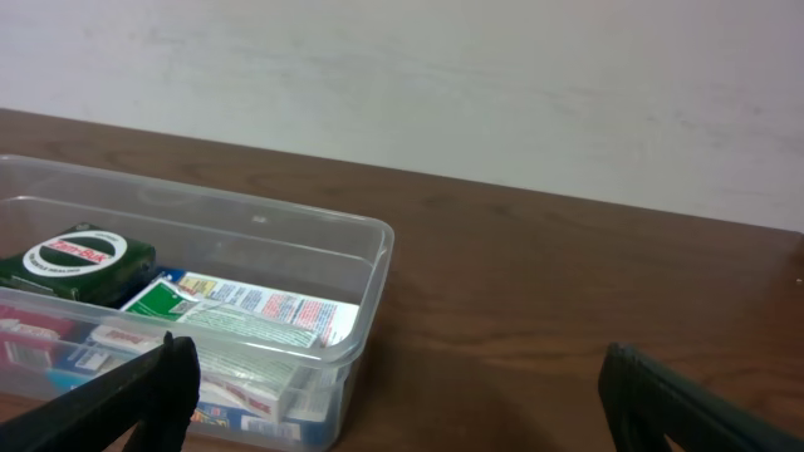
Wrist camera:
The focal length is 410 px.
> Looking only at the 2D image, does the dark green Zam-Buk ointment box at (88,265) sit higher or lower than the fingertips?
higher
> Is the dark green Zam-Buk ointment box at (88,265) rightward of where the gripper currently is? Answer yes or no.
no
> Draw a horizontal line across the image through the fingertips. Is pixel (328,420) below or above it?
below
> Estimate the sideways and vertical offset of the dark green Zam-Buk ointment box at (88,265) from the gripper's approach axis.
0.205 metres left / 0.064 metres down
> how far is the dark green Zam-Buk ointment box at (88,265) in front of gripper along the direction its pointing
~0.157 metres
